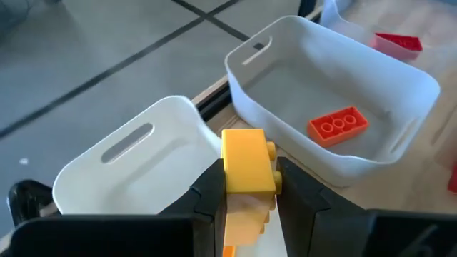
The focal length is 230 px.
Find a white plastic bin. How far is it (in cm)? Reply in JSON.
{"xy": [136, 165], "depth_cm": 25.8}
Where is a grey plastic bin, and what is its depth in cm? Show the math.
Position in the image: (385, 72)
Opposite edges: (287, 152), (354, 41)
Span in the image = sqrt((354 - 287)**2 + (152 - 41)**2) = 130 px
Real span ~ 15.5 cm
Depth = focal length * real span / span in the image = 230 * 15.5 / 130 = 27.4 cm
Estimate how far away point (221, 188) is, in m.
0.076
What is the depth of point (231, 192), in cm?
9.0
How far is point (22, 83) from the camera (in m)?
1.671
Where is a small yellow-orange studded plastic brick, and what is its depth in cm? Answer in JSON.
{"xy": [248, 161], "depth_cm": 9.8}
